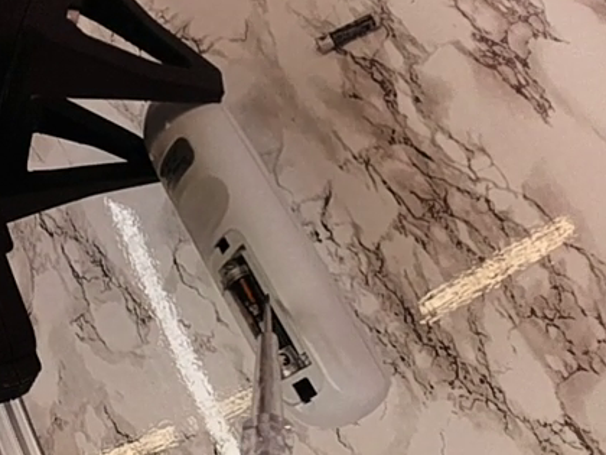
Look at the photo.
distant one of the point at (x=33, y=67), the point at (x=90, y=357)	the point at (x=90, y=357)
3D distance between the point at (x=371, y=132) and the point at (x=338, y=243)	0.07 m
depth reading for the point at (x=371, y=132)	0.28 m
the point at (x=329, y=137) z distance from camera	0.28 m
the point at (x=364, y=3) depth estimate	0.29 m
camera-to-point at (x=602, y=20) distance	0.26 m
